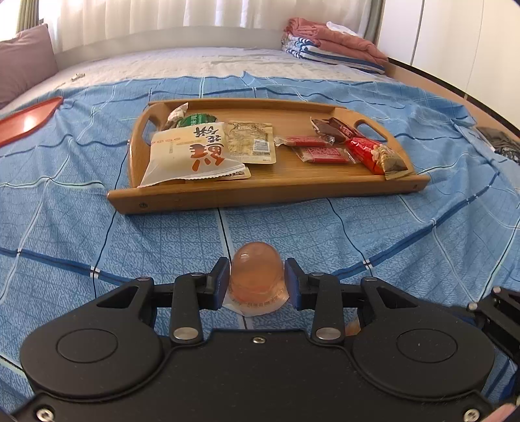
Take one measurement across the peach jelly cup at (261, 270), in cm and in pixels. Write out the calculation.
True size: about 4.6 cm
Edges: (252, 316), (267, 243)
Size in the image = sqrt((267 - 252)^2 + (316 - 243)^2) = 75 px
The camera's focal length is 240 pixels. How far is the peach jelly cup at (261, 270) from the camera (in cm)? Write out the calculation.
Distance = focal length * true size / size in the image = 240 * 4.6 / 75 = 14.7 cm
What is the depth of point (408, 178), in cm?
25.9
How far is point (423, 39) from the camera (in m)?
0.836
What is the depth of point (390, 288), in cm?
8.3
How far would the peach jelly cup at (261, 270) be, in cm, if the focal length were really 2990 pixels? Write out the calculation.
Distance = focal length * true size / size in the image = 2990 * 4.6 / 75 = 183.4 cm
